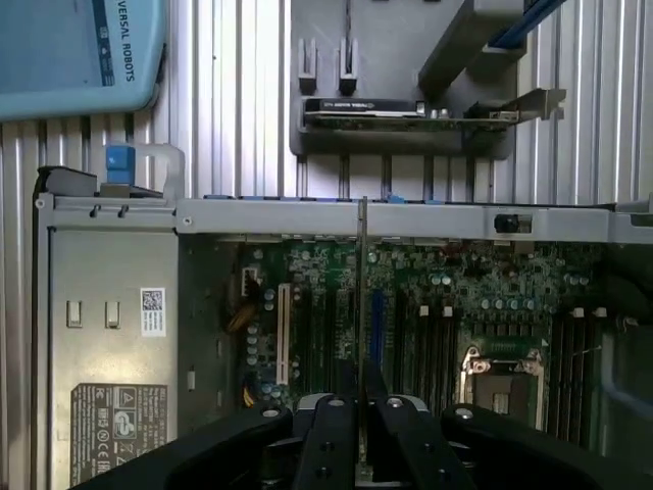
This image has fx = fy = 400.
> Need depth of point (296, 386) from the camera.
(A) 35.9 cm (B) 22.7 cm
A
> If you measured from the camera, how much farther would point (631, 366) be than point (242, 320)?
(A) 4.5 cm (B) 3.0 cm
A
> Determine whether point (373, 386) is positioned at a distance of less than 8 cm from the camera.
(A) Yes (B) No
B
